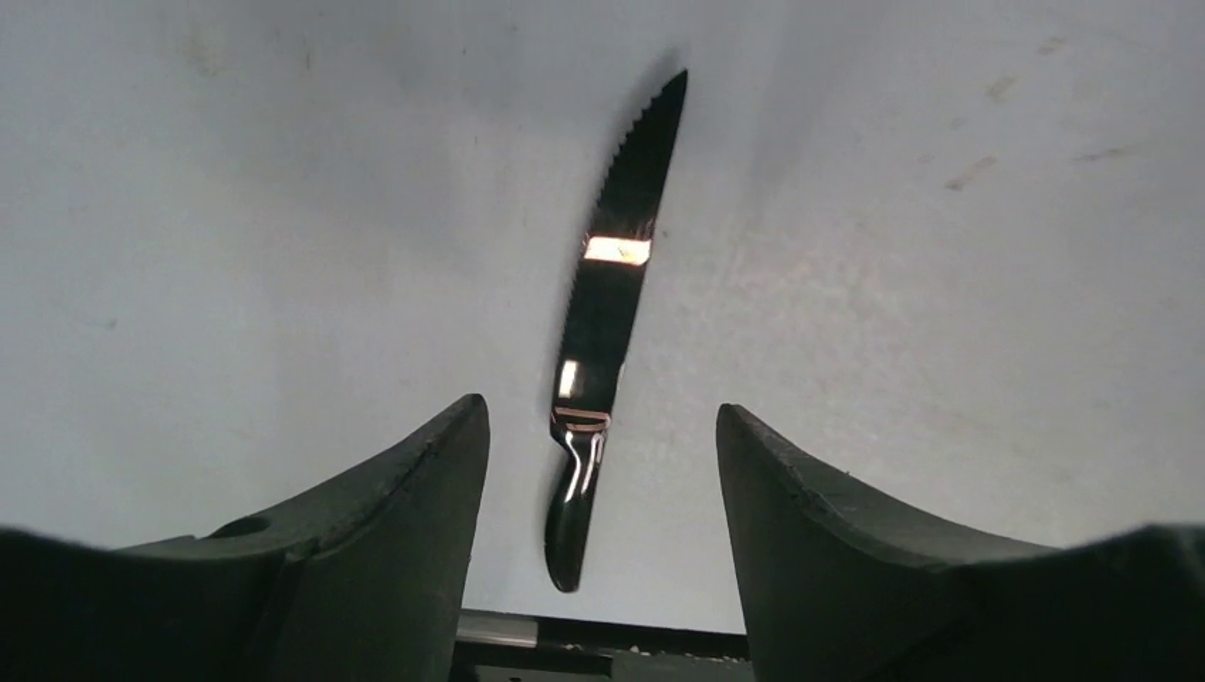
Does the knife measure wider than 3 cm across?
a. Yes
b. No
b
